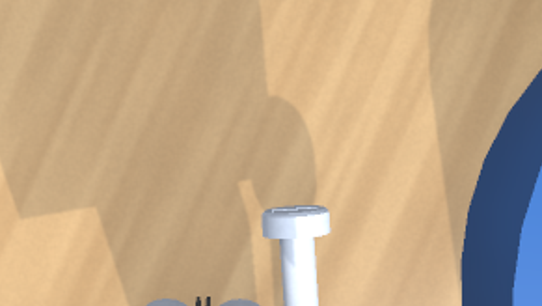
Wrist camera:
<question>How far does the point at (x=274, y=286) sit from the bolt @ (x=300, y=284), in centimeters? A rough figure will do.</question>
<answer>About 1 centimeter apart.</answer>
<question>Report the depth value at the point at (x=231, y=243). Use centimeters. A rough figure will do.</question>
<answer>Around 15 centimeters.</answer>
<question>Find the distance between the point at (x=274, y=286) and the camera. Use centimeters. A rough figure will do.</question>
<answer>Roughly 15 centimeters from the viewpoint.</answer>
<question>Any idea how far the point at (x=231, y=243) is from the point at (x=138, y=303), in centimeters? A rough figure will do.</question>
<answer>Around 2 centimeters.</answer>
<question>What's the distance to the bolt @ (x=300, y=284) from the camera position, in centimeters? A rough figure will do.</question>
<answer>I'd say 14 centimeters.</answer>
